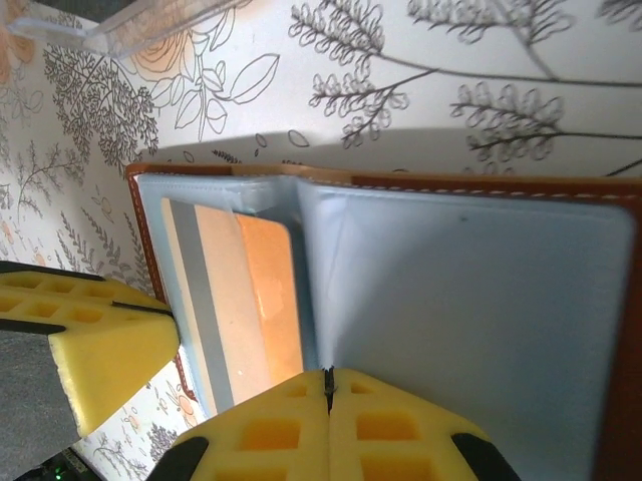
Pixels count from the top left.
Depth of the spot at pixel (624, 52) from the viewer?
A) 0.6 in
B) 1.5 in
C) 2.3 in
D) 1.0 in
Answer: C
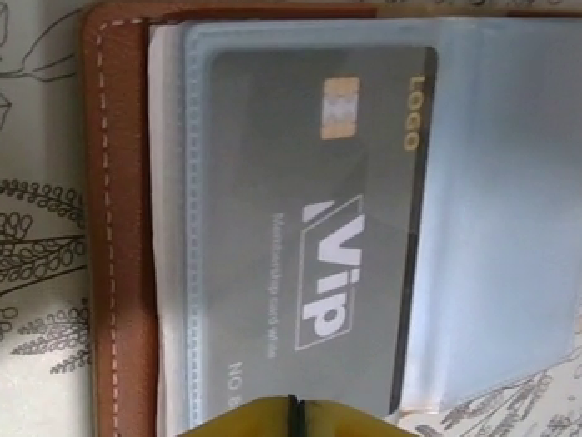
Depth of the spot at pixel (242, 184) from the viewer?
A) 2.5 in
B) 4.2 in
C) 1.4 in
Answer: B
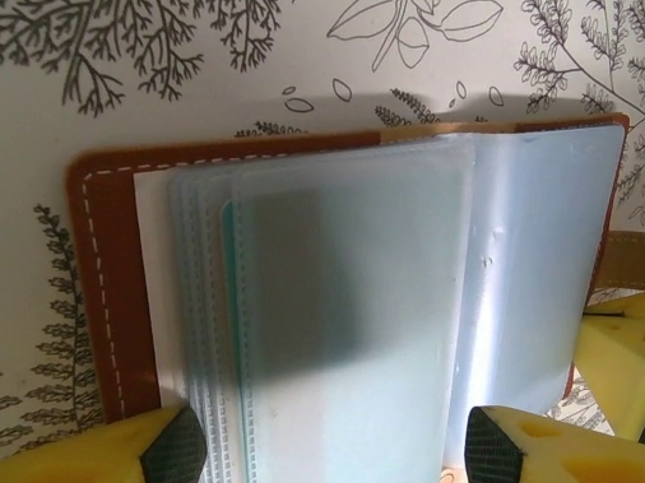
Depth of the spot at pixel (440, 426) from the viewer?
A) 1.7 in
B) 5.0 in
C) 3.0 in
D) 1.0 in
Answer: B
